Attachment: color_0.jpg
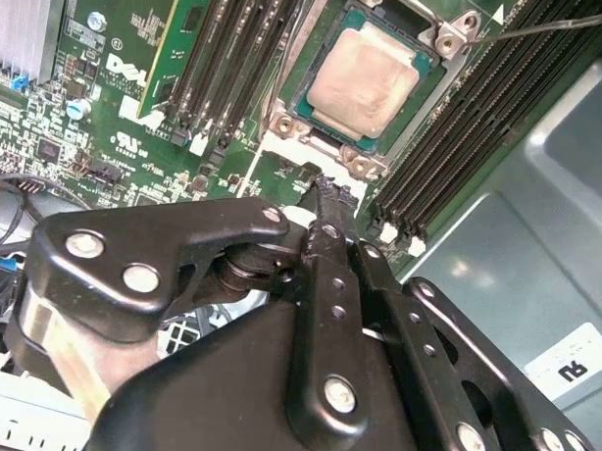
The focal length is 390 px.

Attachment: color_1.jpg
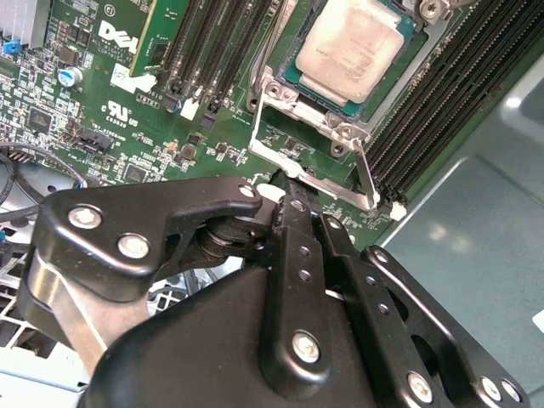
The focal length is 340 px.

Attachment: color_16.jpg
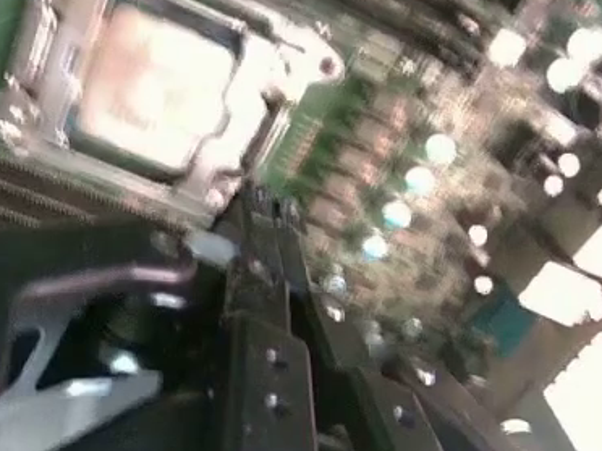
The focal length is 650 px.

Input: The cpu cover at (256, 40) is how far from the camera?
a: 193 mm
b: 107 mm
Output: a
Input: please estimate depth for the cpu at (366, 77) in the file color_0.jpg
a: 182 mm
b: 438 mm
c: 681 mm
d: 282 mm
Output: a
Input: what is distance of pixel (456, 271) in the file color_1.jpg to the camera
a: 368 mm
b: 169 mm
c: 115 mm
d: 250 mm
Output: b
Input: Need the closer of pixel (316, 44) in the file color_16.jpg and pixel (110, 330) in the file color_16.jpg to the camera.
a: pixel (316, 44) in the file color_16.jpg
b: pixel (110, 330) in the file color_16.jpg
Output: b
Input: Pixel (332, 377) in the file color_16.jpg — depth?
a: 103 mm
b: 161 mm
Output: a
